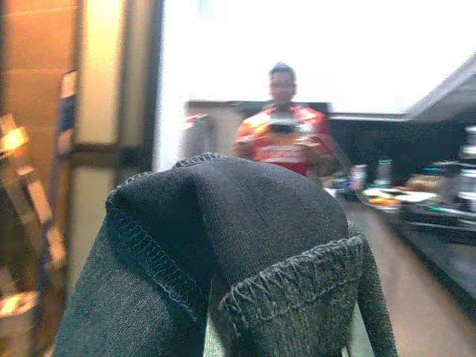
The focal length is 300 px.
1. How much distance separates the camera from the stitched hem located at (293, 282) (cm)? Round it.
6
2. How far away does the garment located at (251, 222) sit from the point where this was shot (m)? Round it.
0.08
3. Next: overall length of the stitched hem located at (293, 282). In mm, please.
35
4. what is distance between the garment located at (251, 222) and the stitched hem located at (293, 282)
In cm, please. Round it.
2
